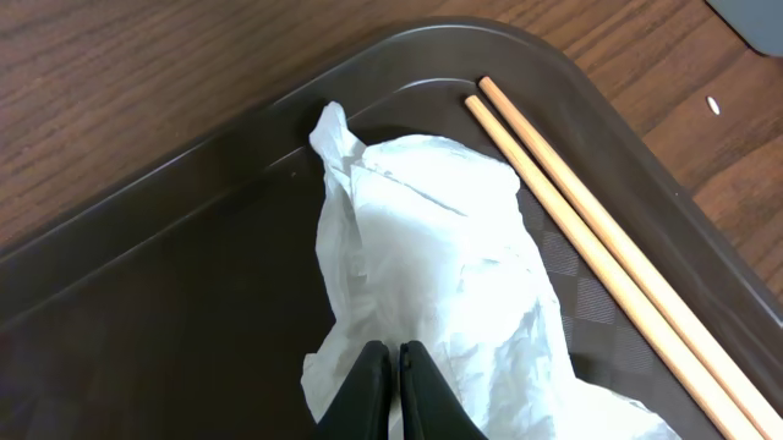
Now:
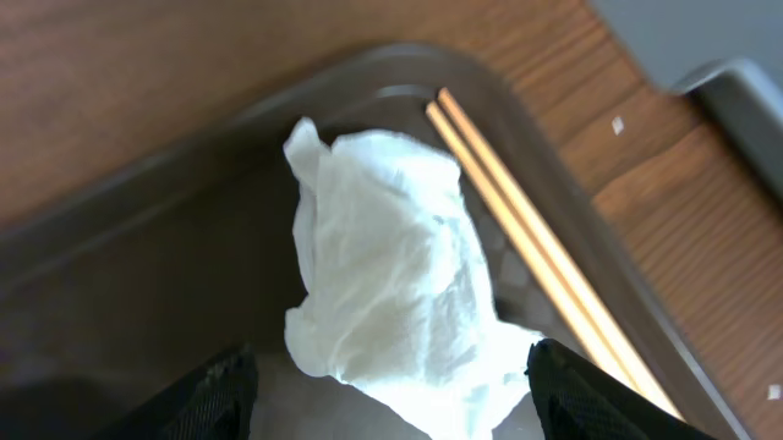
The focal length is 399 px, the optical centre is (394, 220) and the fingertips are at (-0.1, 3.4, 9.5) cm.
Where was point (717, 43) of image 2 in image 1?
out of view
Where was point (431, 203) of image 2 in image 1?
[485, 221]
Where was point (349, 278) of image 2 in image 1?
[387, 313]
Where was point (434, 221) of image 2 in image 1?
[492, 247]
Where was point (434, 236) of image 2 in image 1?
[494, 263]
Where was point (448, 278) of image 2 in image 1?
[514, 321]
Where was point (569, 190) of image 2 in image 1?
[662, 189]
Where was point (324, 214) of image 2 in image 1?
[355, 231]
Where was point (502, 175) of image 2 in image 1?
[568, 177]
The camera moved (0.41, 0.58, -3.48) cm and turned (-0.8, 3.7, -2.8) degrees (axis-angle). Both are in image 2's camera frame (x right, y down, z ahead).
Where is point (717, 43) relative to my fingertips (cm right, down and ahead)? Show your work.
Match in image 1: out of view, so can't triangulate
Depth by eye: about 15.7 cm
Right of the camera: about 12.9 cm
Down from the camera: about -7.1 cm
From the fingertips = (right, down, depth) - fingertips = (12.9, -7.1, 15.7) - (-0.1, 3.4, 9.5) = (13.0, -10.5, 6.2) cm
Between the fingers? no
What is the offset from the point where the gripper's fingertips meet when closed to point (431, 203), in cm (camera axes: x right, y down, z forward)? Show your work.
Match in image 1: (485, 221)
Lens distortion: small
Without the rotation = (485, 221) rotated by (0.8, -3.7, 2.8) degrees = (458, 219)
Disparity in x = 458 - 431 = 27 px
Pixels from centre = 458 - 394 = 64 px
Depth = (focal length * move right - pixels from centre * move ahead) / disparity = (399 * 0.41 - 64 * (-3.48)) / 27 = (163.59 - (-222.72)) / 27 = 386.31 / 27 = 14.3 cm
Right of the camera = (x - centre x) * depth / focal length = (431 - 394) * 14.3 / 399 = 1.3 cm
Down from the camera = (y - centre y) * depth / focal length = (203 - 220) * 14.3 / 399 = -0.6 cm
From the fingertips = (right, down, depth) - fingertips = (1.3, -0.6, 14.3) - (-0.1, 3.4, 9.5) = (1.4, -4.0, 4.8) cm
Between the fingers? no
